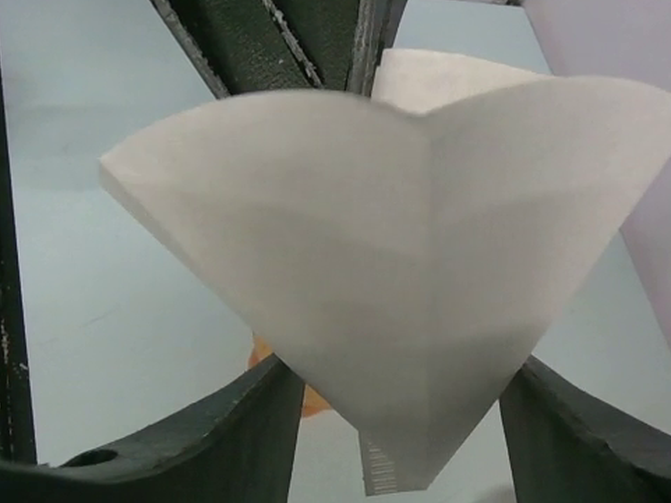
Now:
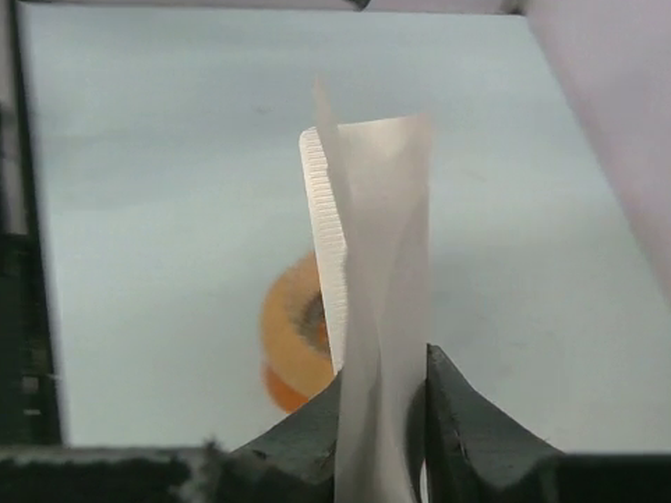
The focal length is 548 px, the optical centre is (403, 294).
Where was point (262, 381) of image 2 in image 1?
hidden
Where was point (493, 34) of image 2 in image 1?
[488, 23]
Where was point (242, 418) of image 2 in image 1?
hidden
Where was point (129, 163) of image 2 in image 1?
[102, 137]
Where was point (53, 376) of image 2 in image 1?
[14, 367]
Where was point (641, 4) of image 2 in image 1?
[642, 6]
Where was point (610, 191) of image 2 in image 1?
hidden
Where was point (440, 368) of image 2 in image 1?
on the gripper
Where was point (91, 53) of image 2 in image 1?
[62, 13]
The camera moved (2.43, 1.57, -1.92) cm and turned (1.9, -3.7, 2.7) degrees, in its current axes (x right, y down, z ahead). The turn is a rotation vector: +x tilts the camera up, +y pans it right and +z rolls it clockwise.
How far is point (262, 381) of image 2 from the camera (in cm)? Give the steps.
In image 1: hidden, so can't triangulate
Depth: about 52.8 cm
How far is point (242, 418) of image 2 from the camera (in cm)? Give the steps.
In image 1: hidden, so can't triangulate
Depth: about 51.0 cm
